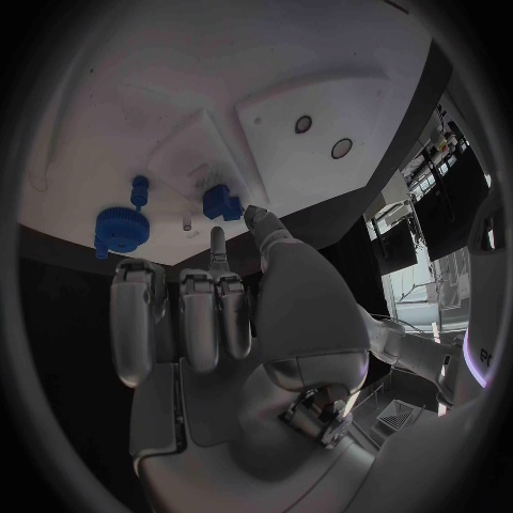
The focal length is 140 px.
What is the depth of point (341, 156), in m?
0.116
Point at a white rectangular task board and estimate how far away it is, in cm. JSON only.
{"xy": [316, 165], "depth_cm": 12.4}
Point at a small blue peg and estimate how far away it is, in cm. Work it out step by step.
Location: (139, 189)
Edges: (138, 210), (141, 175)
Size in pixels = √((141 − 138)² + (210 − 175)²) = 35 px
Real size ≈ 2.3 cm
Distance from the camera = focal length × real size / size in pixels = 140 × 2.3 / 35 = 9.2 cm
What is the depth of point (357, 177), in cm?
15.8
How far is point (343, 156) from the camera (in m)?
0.116
